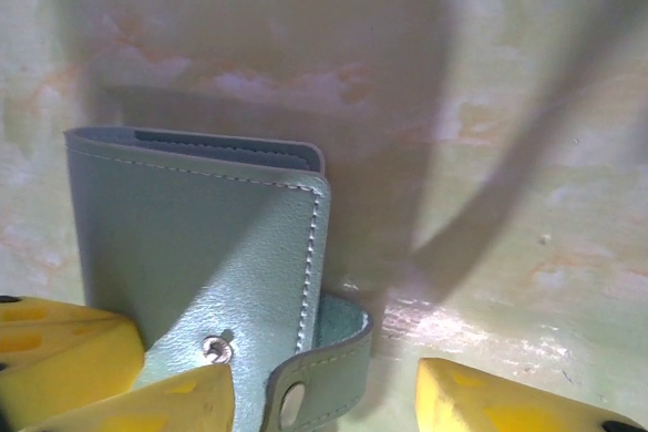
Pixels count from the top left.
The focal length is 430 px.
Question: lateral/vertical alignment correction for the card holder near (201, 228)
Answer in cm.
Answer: 3.0 left / 2.5 up

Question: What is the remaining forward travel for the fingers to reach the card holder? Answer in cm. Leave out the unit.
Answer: 2.5

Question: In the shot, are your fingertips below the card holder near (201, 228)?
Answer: yes

